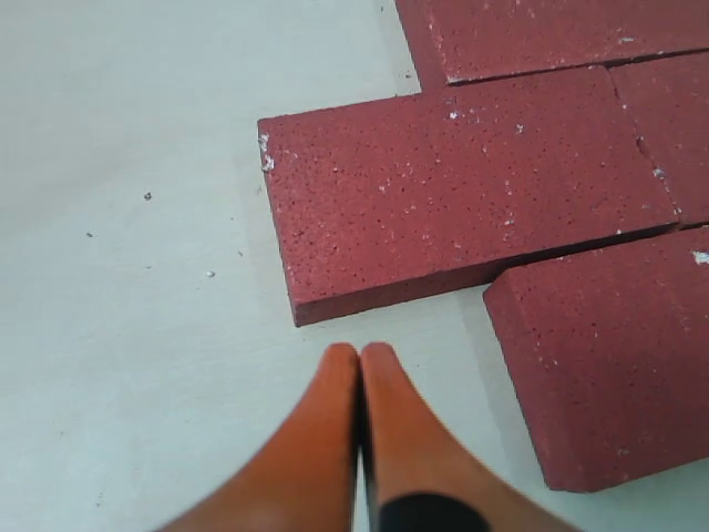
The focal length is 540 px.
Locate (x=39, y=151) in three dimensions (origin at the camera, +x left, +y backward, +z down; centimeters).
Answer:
(20.7, -36.4, -5.9)

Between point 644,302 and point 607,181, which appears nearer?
point 644,302

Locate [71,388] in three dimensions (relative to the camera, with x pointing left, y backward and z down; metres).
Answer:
(0.159, -0.311, 0.083)

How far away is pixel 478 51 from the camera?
0.36m

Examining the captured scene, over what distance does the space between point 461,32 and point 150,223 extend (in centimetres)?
24.1

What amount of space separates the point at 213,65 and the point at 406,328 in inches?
9.27

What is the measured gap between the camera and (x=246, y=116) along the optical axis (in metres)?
0.39

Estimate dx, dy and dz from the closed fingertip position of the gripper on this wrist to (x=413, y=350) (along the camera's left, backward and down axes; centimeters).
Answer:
(-3.6, -21.6, 3.6)

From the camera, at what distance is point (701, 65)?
37.7 cm

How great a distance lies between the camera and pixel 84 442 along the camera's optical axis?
30.1 cm

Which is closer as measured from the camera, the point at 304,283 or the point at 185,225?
the point at 304,283

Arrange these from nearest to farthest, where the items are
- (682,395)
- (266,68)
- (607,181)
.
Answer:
(682,395), (607,181), (266,68)

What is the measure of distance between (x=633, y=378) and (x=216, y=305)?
0.779ft

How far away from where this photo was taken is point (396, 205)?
31.6cm

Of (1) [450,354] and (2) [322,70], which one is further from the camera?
(2) [322,70]

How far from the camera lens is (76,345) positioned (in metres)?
0.32

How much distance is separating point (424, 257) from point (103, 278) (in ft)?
0.64

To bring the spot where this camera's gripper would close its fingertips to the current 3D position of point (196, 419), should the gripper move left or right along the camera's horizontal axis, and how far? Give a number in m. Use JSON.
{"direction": "left", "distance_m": 0.090}

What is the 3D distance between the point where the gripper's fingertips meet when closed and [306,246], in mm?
186

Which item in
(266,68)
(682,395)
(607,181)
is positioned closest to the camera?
(682,395)

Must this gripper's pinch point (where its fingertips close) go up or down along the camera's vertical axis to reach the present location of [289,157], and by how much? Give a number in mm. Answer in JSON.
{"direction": "up", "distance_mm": 81}

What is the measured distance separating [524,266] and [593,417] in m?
0.09

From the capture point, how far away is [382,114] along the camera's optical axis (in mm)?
338

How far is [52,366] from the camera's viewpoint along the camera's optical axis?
315 millimetres

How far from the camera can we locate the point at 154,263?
342 millimetres

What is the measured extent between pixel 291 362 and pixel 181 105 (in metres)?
0.20

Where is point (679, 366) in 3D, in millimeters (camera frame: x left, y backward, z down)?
(-174, -294, 67)
